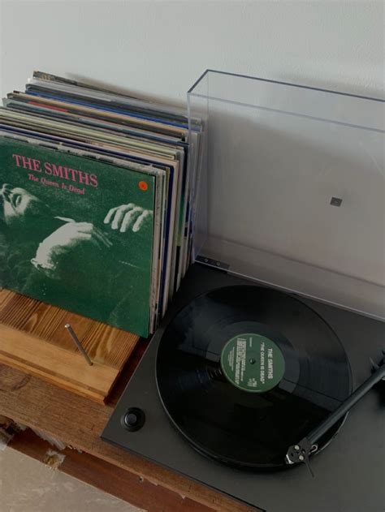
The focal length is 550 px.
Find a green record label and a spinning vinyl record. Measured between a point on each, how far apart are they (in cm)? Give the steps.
Green record label: pixel (253, 363), depth ≈ 84.2 cm
Spinning vinyl record: pixel (250, 375), depth ≈ 83.0 cm
Offset across the image ≈ 1.7 cm
Depth offset = 84.2 - 83.0 = 1.2 cm
Distance = sqrt(offset across the image^2 + depth offset^2) = sqrt(1.7^2 + 1.2^2) = 2.1 cm
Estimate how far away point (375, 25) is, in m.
0.719
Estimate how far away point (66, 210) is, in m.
0.801
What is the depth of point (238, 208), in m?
0.956
